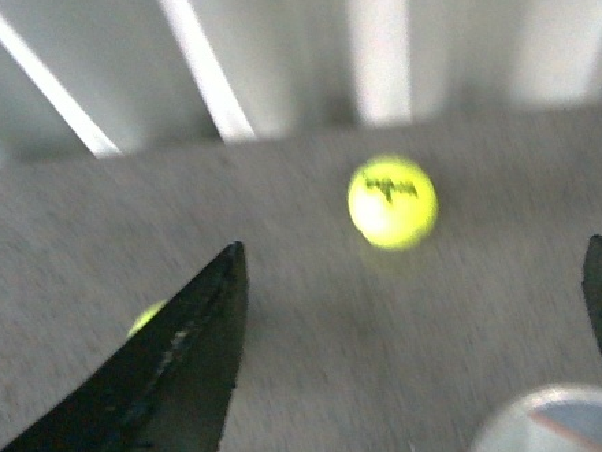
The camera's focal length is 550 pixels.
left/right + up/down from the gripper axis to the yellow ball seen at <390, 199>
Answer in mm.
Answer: right: 19, then down: 179
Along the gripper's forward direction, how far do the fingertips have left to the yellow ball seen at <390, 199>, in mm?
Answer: 269
